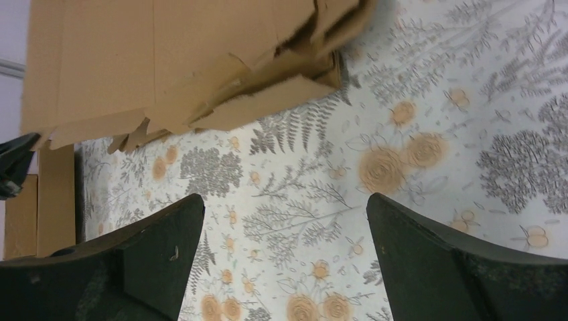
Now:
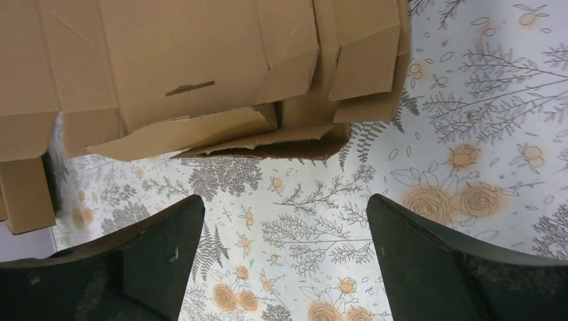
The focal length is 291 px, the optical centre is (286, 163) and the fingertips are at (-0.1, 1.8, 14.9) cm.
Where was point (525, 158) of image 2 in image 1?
[453, 101]
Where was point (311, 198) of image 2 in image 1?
[283, 184]
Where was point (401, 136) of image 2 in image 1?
[350, 109]
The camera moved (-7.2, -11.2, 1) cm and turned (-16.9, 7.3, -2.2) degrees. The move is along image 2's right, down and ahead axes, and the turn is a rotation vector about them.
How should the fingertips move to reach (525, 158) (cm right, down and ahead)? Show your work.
Same point in image 1: (453, 101)
Lens distortion: small
Corrected for the turn = (453, 101) rotated by (16.9, -7.3, 2.2) degrees = (425, 16)
Parallax in y = 16 - 158 = -142 px
Pixels from centre = 16 - 163 = -147 px
Depth = (focal length * move down - pixels from centre * move ahead) / parallax = (291 * (-11.2) - (-147) * 1) / (-142) = (-3259.2 - (-147)) / (-142) = -3112.2 / (-142) = 21.9 cm
Right of the camera: about 18.3 cm
Down from the camera: about -0.4 cm
Offset = (right, down, depth) - fingertips = (18.3, -0.4, 21.9) - (-0.1, 1.8, 14.9) = (18.4, -2.2, 7.0) cm
Between the fingers? no
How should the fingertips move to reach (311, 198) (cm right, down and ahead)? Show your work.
Same point in image 1: (283, 184)
Lens distortion: small
Corrected for the turn = (283, 184) rotated by (16.9, -7.3, 2.2) degrees = (246, 96)
Parallax in y = 96 - 198 = -102 px
Pixels from centre = 96 - 163 = -67 px
Depth = (focal length * move down - pixels from centre * move ahead) / parallax = (291 * (-11.2) - (-67) * 1) / (-102) = (-3259.2 - (-67)) / (-102) = -3192.2 / (-102) = 31.3 cm
Right of the camera = (x - centre x) * depth / focal length = (311 - 286) * 31.3 / 291 = 2.7 cm
Down from the camera = (y - centre y) * depth / focal length = (198 - 163) * 31.3 / 291 = 3.8 cm
Offset = (right, down, depth) - fingertips = (2.7, 3.8, 31.3) - (-0.1, 1.8, 14.9) = (2.8, 2.0, 16.4) cm
Between the fingers? no
